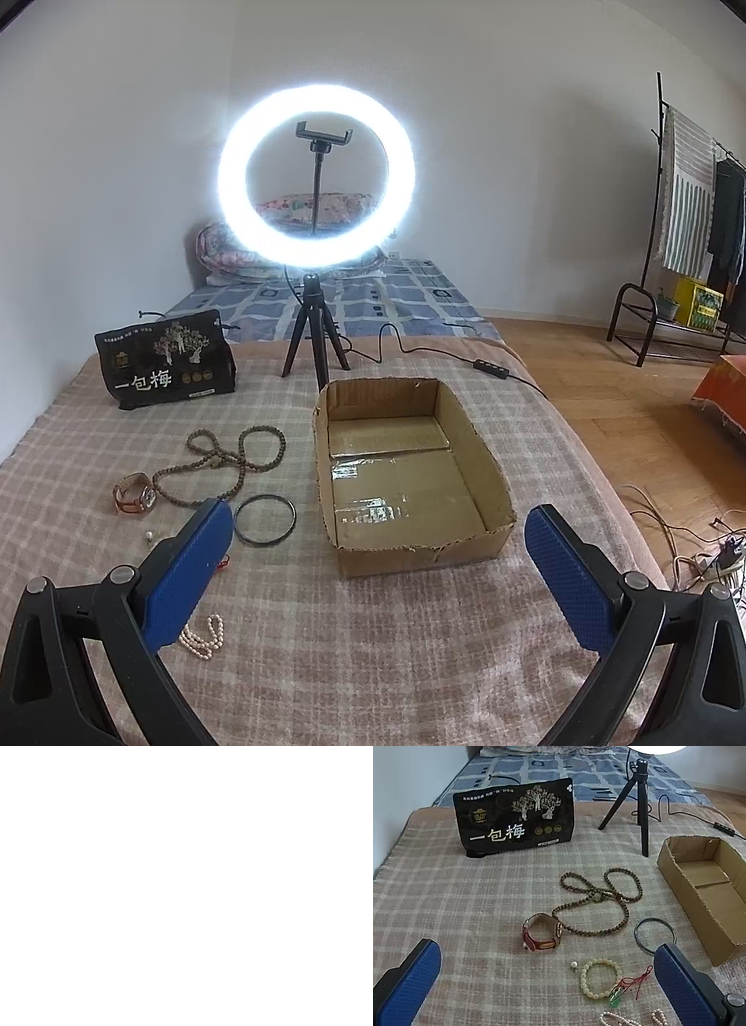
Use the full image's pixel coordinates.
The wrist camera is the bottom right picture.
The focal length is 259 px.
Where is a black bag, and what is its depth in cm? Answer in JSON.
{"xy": [514, 822], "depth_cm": 51.2}
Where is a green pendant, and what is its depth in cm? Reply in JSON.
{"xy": [624, 988], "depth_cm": 30.5}
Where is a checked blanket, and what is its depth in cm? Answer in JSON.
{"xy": [460, 906], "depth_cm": 42.1}
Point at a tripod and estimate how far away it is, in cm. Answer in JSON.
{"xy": [642, 772], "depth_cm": 48.3}
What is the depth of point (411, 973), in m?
0.081
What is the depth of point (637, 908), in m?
0.416
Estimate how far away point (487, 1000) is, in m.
0.299
